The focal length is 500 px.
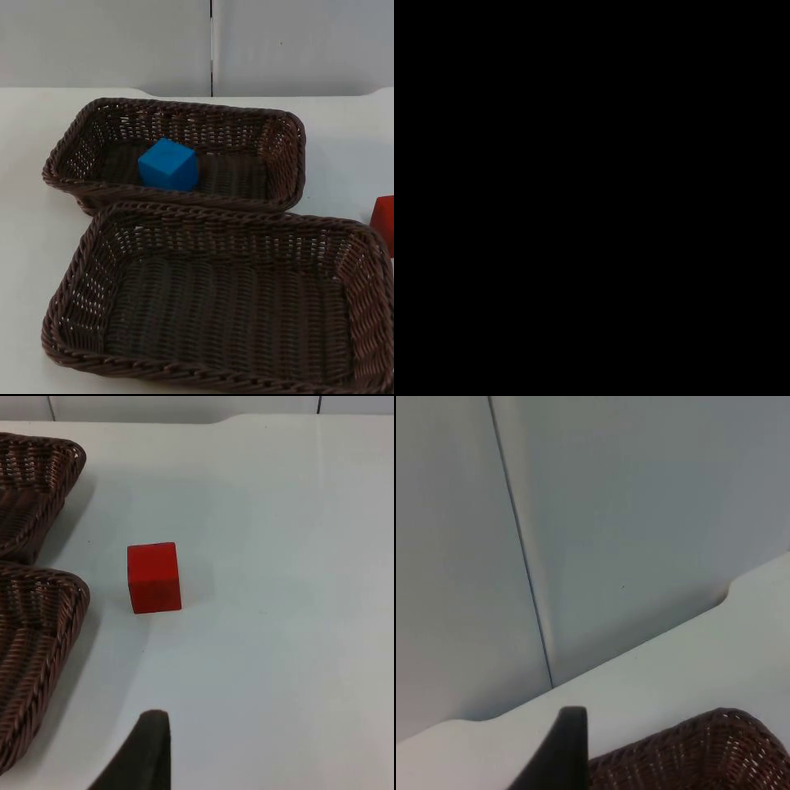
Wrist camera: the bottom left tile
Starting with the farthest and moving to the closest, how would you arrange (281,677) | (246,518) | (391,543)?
(246,518), (391,543), (281,677)

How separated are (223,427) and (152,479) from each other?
0.148 m

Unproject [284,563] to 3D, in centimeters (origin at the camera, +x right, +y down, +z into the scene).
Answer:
(9.3, -3.2, 53.5)

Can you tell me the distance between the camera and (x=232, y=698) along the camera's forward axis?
16.88 inches

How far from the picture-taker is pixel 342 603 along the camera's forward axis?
0.494 meters

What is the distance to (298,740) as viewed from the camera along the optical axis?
0.401m

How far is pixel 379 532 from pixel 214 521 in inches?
7.21

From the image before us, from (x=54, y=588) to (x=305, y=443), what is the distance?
410 millimetres

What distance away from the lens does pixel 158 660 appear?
459 millimetres

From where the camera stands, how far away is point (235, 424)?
0.721 metres

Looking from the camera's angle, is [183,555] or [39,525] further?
[183,555]

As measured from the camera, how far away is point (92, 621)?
1.617ft

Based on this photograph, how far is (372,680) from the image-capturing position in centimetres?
43.4

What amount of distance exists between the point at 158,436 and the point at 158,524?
185mm

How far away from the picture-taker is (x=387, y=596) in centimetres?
49.8

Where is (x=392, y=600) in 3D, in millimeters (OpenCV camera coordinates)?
(191, 8, 493)

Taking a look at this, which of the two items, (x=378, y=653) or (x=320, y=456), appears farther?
(x=320, y=456)

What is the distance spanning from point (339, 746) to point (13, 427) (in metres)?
0.628

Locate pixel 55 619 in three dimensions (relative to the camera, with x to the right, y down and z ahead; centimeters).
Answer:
(-13.1, 2.4, 46.4)

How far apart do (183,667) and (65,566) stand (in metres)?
0.188

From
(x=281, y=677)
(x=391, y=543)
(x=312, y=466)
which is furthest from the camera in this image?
(x=312, y=466)

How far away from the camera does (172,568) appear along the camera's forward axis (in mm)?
469
